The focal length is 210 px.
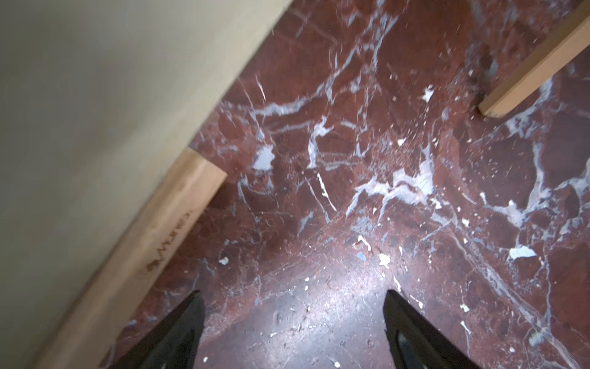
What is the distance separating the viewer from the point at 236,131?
163 mm

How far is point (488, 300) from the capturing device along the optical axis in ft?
0.588

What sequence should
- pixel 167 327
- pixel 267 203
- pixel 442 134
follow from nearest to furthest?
pixel 167 327 → pixel 267 203 → pixel 442 134

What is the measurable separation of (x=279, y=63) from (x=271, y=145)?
0.066 metres

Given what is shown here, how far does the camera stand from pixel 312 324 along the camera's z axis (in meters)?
0.159

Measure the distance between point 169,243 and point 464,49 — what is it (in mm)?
285

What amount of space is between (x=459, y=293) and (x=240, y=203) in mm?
198

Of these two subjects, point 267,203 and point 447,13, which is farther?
point 447,13

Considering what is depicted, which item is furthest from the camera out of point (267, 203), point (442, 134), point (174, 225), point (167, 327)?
point (442, 134)

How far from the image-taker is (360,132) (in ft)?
0.578

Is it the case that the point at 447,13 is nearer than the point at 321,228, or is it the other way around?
the point at 321,228

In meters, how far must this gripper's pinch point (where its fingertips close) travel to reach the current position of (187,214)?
0.065

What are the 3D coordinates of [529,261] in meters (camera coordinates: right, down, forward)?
(0.214, 0.066, 0.187)

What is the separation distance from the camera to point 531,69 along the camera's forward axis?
0.507 ft

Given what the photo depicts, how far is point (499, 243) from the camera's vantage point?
0.185m

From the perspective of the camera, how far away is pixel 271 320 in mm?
155

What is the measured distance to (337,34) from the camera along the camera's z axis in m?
0.181

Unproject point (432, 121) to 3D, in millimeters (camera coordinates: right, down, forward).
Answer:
(125, -52, 186)

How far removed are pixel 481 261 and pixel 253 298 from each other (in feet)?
0.646

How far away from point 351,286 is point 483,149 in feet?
0.556

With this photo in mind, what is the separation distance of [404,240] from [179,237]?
0.549 feet

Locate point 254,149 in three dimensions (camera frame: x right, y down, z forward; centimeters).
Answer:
(-3.1, -2.5, 16.4)

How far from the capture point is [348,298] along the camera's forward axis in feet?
0.538

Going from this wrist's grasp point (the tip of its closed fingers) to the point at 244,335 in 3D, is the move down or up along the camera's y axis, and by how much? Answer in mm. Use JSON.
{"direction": "down", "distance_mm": 54}

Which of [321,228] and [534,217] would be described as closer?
[321,228]

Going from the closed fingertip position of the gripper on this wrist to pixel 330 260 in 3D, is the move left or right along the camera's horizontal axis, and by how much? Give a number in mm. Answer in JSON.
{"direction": "right", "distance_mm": 29}

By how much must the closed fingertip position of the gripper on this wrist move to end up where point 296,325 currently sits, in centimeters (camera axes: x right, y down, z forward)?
(0.2, 5.1, 6.2)
